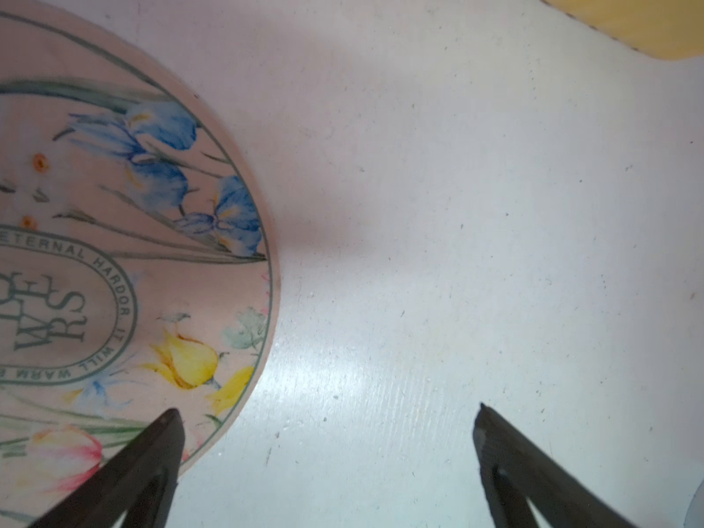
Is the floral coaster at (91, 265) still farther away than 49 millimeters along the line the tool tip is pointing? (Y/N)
N

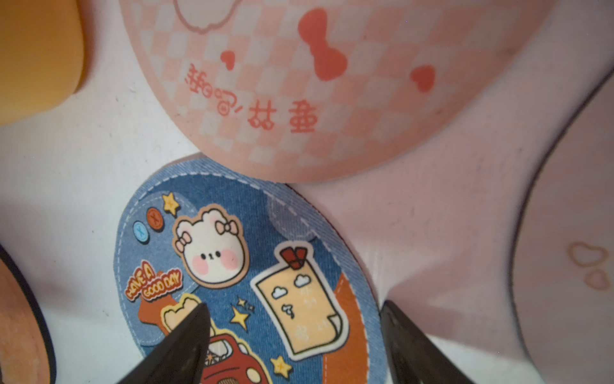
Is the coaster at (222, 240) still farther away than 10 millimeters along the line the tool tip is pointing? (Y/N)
Y

